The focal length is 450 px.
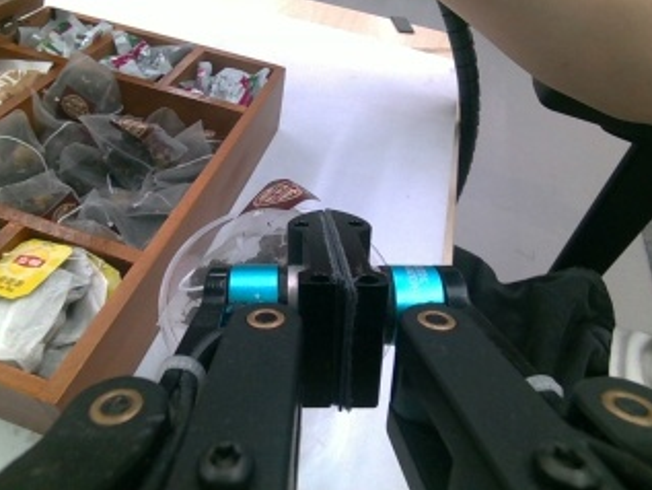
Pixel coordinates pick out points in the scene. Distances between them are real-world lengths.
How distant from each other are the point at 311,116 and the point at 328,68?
0.088 meters

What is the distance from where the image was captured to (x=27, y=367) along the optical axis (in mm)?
148

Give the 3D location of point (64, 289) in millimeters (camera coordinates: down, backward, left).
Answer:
(17, -166, 103)

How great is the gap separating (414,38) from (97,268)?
19.91 inches

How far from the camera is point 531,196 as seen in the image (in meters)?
1.509

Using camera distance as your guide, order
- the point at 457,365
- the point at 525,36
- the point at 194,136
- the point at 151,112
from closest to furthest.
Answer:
the point at 457,365 → the point at 194,136 → the point at 151,112 → the point at 525,36

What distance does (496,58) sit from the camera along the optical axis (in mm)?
2197

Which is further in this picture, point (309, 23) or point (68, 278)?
point (309, 23)

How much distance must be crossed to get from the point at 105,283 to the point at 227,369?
138 millimetres

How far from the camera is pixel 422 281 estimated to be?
0.092 m

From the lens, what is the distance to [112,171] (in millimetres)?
248

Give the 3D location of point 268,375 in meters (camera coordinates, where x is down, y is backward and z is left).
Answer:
(0.018, -0.061, 0.008)

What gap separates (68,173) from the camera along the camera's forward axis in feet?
0.777

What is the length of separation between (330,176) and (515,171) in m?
1.425

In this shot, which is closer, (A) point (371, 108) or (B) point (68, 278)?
(B) point (68, 278)

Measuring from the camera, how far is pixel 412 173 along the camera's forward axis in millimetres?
345

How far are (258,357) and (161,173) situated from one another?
0.203 m

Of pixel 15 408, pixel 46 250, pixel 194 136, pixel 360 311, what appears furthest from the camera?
pixel 194 136

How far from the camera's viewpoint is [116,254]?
0.602 ft

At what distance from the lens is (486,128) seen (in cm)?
174.8

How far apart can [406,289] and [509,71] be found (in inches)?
92.20

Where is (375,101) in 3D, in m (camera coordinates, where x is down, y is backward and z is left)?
(-0.129, -0.408, -0.044)

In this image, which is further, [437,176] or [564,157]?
[564,157]
